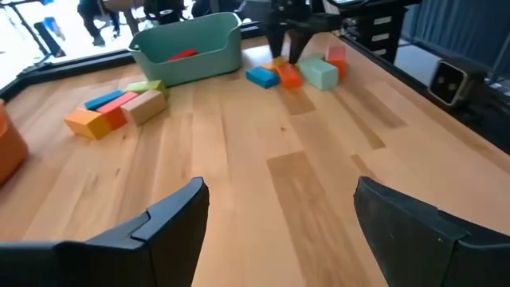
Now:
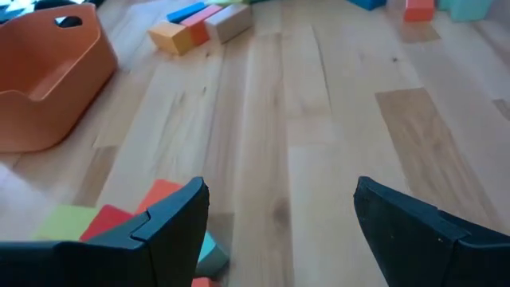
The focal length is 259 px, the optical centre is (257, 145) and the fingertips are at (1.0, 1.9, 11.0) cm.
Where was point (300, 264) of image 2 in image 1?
out of view
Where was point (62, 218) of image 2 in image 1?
out of view
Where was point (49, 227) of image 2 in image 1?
out of view
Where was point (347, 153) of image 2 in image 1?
[244, 216]
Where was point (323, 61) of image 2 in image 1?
[227, 135]
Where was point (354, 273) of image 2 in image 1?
out of view
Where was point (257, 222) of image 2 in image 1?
out of view
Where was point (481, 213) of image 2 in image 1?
[346, 258]
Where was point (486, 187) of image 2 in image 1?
[348, 232]
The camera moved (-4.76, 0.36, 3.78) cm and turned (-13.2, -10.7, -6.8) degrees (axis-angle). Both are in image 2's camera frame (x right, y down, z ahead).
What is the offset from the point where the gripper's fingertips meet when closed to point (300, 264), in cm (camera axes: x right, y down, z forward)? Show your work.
Same point in image 1: out of view, so can't triangulate
Depth ≈ 17.1 cm
Right of the camera = (x - centre x) * depth / focal length = (300 - 257) * 17.1 / 259 = 2.8 cm
Down from the camera = (y - centre y) * depth / focal length = (264 - 145) * 17.1 / 259 = 7.9 cm
From the fingertips = (right, down, depth) - fingertips = (2.8, 7.9, 17.1) - (1.0, 1.9, 11.0) = (1.8, 6.0, 6.1) cm
Would closing now pinch that exact spot? no
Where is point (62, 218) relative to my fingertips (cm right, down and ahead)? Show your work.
Same point in image 1: out of view, so can't triangulate
Depth ≈ 21.0 cm
Right of the camera ≈ -16.0 cm
Down from the camera ≈ 6.0 cm
From the fingertips = (right, down, depth) - fingertips = (-16.0, 6.0, 21.0) - (1.0, 1.9, 11.0) = (-17.0, 4.1, 10.0) cm
Would closing now pinch that exact spot? no
